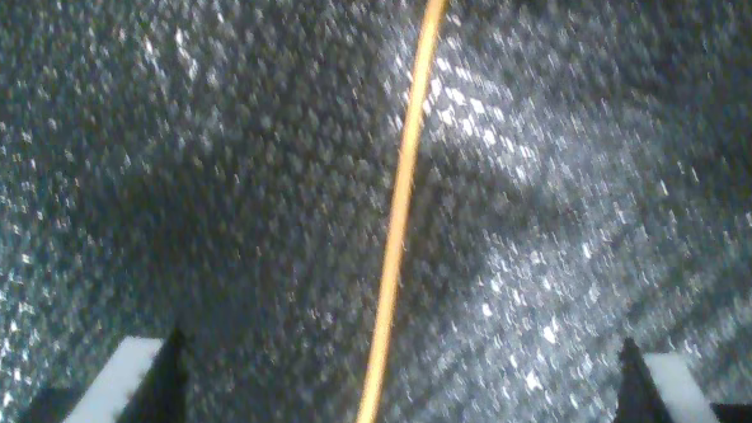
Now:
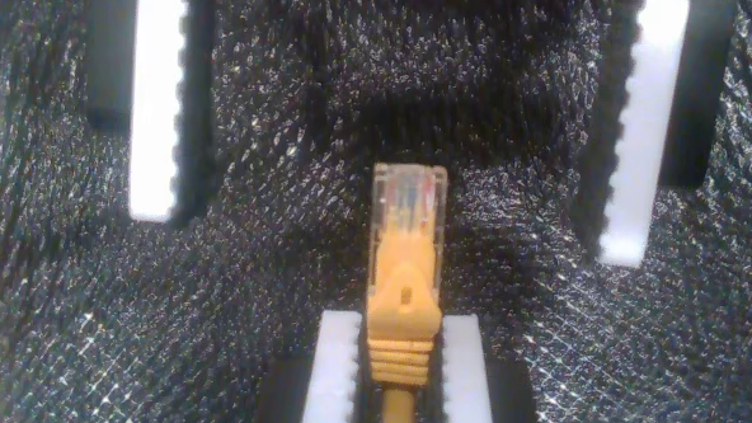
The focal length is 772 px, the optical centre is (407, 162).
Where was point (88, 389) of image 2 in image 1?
out of view
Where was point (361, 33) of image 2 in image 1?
out of view
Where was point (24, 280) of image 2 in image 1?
out of view
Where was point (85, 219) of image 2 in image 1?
out of view
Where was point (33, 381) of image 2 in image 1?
out of view
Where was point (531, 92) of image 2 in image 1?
out of view
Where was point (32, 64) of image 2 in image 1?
out of view
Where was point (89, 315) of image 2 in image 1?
out of view
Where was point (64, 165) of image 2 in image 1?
out of view
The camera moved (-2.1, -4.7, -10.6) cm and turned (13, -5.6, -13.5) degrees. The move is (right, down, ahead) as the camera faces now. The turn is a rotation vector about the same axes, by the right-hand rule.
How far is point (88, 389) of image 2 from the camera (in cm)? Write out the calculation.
Same point in image 1: out of view, so can't triangulate
Depth ≈ 42.4 cm
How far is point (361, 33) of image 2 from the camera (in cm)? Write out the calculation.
Same point in image 1: out of view, so can't triangulate
Depth ≈ 42.8 cm
